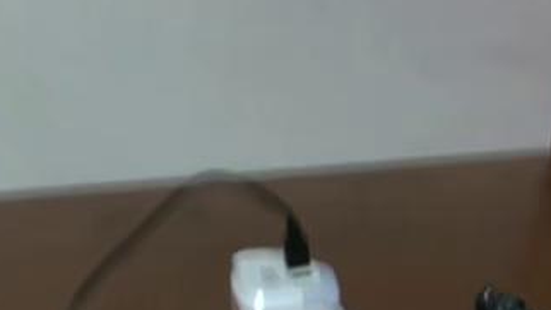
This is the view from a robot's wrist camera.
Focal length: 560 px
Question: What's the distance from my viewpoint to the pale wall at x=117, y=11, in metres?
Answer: 0.557 m

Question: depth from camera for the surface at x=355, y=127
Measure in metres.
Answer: 0.682 m

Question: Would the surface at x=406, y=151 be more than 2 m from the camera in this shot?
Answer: no

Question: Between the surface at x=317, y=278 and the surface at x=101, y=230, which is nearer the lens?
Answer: the surface at x=317, y=278

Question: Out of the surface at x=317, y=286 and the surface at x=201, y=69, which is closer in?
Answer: the surface at x=317, y=286

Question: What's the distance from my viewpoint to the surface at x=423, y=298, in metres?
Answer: 0.456 m

